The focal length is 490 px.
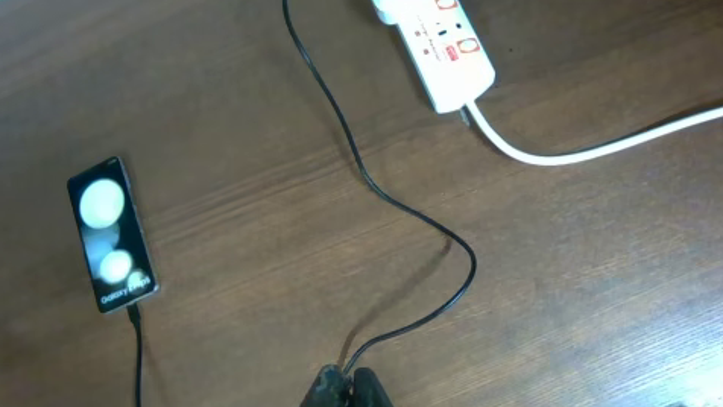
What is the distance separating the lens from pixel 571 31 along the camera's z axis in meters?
0.50

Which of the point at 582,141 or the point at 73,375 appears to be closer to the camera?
the point at 582,141

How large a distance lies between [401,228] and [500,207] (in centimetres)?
9.5

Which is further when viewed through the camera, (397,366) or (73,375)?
(73,375)

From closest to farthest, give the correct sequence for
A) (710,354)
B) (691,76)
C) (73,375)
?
1. (710,354)
2. (691,76)
3. (73,375)

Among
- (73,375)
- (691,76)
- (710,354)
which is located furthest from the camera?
(73,375)

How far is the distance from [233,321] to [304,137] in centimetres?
20.2

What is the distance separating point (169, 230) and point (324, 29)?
27.7cm

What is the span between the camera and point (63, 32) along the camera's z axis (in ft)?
2.02

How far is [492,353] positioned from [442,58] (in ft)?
0.93

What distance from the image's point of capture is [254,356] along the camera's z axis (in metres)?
0.48

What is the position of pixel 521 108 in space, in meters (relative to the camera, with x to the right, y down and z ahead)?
(0.157, -0.093, 0.489)

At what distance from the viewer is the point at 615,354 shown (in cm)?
42.5

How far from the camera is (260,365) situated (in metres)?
0.47

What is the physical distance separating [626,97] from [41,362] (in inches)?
25.71

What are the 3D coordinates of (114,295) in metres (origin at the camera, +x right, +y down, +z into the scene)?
(-0.260, 0.097, 0.509)

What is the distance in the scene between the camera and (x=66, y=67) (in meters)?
0.60

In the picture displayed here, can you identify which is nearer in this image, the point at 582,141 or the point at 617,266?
the point at 617,266

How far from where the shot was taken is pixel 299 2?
564mm

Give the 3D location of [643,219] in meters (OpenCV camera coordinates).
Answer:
(0.253, 0.015, 0.447)

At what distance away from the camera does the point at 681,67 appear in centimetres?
47.1

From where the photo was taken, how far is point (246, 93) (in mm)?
547

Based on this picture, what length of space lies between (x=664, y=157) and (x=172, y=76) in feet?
1.71
